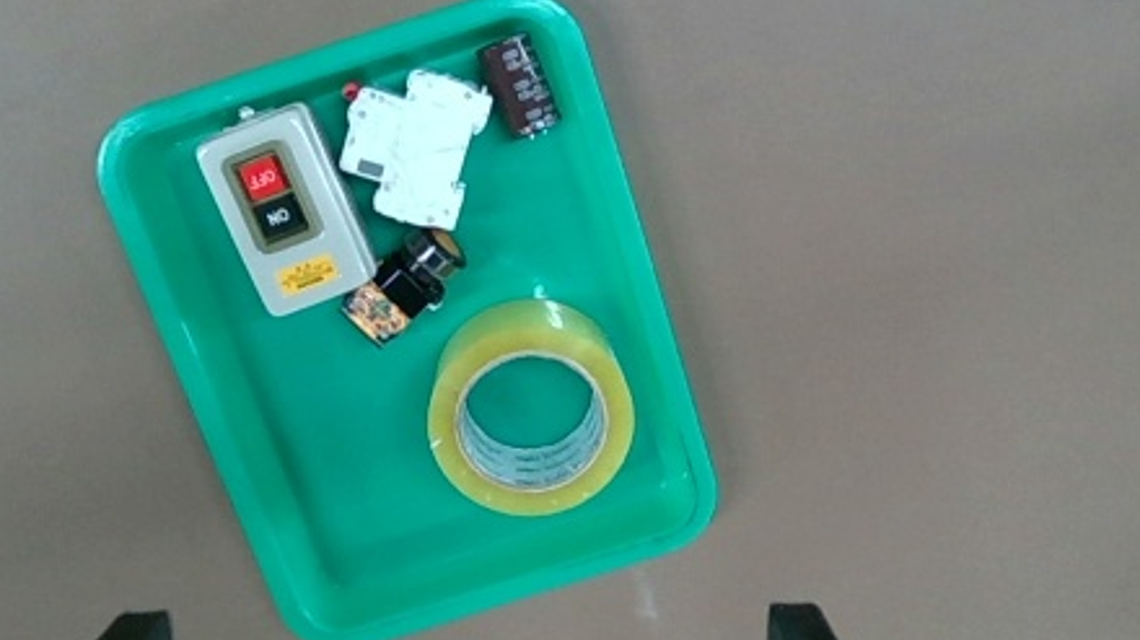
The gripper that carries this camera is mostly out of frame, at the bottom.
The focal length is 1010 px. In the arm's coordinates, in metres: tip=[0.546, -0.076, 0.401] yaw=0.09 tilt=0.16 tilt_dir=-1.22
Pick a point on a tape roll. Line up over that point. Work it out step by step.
Tape roll: pixel (540, 480)
Where the gripper would land: (489, 184)
Offset right in the picture ≈ 0.023 m
Offset up in the picture ≈ -0.161 m
Picture right, in the arm's axes = (cos(yaw), sin(yaw)) = (cos(0.09), sin(0.09)) = (0.996, 0.090)
Picture up, in the arm's axes = (-sin(yaw), cos(yaw)) = (-0.090, 0.996)
Move = offset right × picture right + offset up × picture up = 0.023 × (0.996, 0.090) + (-0.161) × (-0.090, 0.996) = (0.037, -0.158) m
Target = tip + move = (0.546, -0.076) + (0.037, -0.158) = (0.583, -0.234) m
Length of the move = √(0.037² + (-0.158)²) = 0.162 m
Lined up before the move (within 0.02 m)? 0.162 ≥ 0.02, so no
